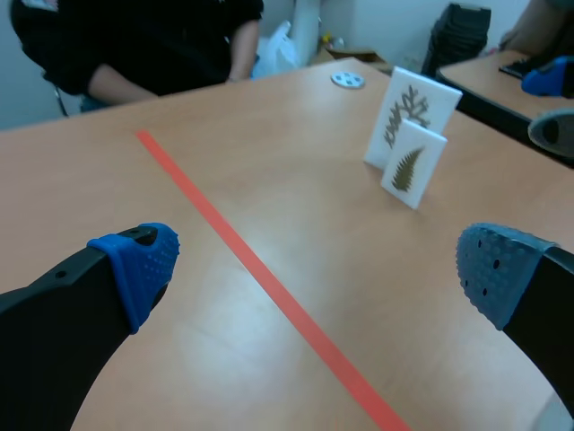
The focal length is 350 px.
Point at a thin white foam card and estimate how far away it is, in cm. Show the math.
Location: (419, 147)
Endpoints: (396, 196), (425, 129)
Span in pixels = sqrt((425 - 396)^2 + (196 - 129)^2) = 73 px
Real span: about 10.1 cm
Depth = focal length * real span / span in pixels = 350 * 10.1 / 73 = 48.4 cm
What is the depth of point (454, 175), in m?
0.558
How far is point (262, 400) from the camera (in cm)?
29.5
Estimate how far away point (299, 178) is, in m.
0.507
